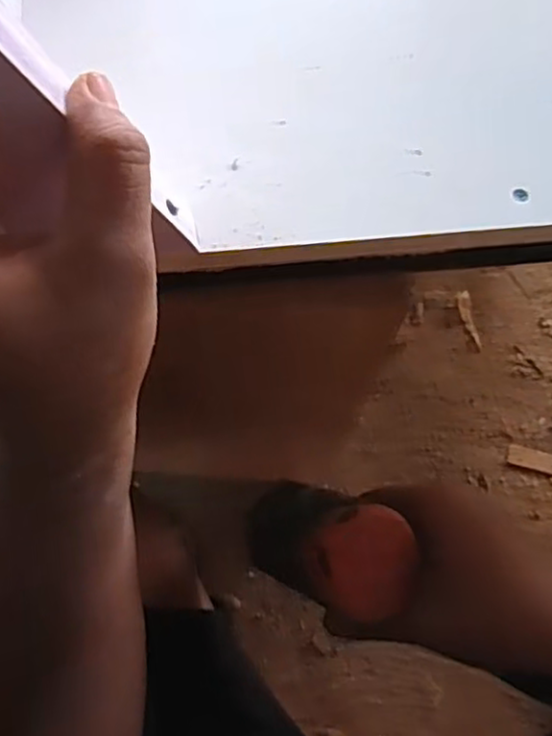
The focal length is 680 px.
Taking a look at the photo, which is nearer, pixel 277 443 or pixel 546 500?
pixel 277 443

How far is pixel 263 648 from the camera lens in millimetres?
827

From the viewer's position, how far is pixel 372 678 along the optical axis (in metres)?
0.822

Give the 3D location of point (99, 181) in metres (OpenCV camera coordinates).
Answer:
(-0.055, -0.058, 0.201)

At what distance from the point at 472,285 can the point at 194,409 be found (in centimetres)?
43.8

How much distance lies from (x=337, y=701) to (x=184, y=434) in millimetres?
335

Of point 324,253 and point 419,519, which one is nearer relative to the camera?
point 324,253

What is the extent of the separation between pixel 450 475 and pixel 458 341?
0.179m

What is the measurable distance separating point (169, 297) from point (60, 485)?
545 millimetres

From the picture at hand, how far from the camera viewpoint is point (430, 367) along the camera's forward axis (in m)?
0.941

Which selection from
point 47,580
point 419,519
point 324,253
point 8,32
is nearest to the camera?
point 8,32

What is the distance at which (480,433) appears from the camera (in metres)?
0.921

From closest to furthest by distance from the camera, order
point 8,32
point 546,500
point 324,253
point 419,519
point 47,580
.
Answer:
point 8,32 < point 47,580 < point 324,253 < point 419,519 < point 546,500

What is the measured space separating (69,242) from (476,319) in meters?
0.828

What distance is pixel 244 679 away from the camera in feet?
1.583

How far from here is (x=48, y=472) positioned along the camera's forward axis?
0.242m

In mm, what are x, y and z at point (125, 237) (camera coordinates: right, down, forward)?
(-47, -41, 206)

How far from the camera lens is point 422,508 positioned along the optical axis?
1.254 ft

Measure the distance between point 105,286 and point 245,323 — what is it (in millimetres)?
585

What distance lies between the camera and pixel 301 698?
0.818m

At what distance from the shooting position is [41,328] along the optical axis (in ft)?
0.664

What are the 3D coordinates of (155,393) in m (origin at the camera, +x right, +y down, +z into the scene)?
(-0.141, 0.026, 0.783)

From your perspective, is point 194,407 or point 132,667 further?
point 194,407
